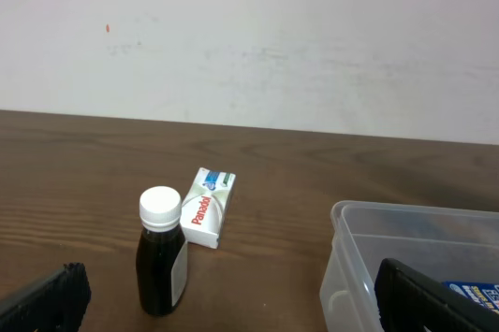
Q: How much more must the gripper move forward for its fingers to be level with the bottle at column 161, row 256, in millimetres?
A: 101
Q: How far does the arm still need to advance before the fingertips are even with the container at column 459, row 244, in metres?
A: 0.139
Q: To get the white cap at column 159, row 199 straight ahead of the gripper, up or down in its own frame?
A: down
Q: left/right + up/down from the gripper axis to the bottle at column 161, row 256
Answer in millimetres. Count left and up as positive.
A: (46, -84)
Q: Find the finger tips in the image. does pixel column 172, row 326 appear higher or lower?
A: lower
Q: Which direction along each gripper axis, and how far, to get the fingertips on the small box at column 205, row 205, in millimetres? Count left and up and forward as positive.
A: (22, -118, 223)
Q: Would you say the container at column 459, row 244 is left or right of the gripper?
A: right
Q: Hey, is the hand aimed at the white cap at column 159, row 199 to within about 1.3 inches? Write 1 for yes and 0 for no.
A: 0
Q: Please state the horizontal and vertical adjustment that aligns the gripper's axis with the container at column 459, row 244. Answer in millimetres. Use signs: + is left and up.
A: (-207, -105)
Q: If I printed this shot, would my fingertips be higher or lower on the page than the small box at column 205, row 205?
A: lower
